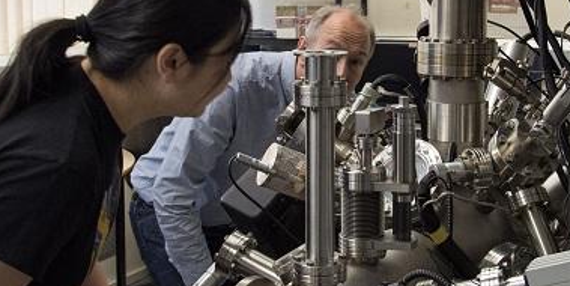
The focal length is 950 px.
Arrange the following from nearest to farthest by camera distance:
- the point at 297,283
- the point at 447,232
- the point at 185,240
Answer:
the point at 297,283 < the point at 447,232 < the point at 185,240

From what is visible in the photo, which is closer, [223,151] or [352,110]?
[352,110]

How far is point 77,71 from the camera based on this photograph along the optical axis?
3.93 feet

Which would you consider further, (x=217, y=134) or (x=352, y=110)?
(x=217, y=134)

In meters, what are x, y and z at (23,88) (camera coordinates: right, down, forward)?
(-0.30, -0.06, 1.15)

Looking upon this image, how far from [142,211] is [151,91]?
1277 mm

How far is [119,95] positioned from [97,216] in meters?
0.15

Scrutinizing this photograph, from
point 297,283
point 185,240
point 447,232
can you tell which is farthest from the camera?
point 185,240

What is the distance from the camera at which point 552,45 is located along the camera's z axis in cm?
122

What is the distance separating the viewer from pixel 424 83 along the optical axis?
1242mm

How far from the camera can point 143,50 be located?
1.14m

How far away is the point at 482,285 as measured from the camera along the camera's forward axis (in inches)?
36.1

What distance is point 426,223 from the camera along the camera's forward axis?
1.11 meters

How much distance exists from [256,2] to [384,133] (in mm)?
3360

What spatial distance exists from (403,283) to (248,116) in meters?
1.39

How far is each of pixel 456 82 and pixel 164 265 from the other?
142cm

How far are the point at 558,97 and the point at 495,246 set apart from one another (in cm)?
21

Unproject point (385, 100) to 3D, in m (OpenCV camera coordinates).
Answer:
(0.14, -0.06, 1.28)

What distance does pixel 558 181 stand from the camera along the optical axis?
1212mm

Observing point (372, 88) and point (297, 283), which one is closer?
point (297, 283)

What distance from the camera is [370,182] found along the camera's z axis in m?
0.97

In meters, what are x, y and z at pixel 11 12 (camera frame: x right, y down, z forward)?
(-1.03, -0.49, 3.73)

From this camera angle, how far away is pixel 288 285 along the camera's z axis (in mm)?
996
